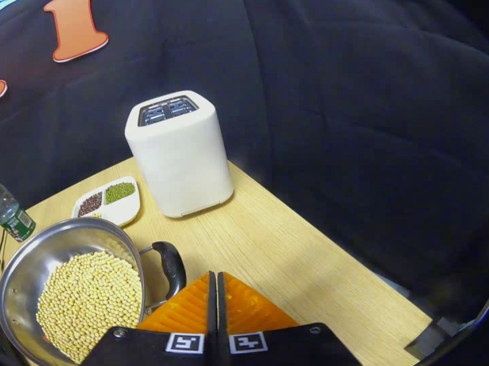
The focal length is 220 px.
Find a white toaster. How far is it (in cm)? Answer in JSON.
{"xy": [180, 151], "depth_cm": 26.0}
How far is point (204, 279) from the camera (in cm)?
12.6
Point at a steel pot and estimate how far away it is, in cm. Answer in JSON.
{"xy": [51, 257], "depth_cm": 25.5}
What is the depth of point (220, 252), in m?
0.26
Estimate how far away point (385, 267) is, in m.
0.61
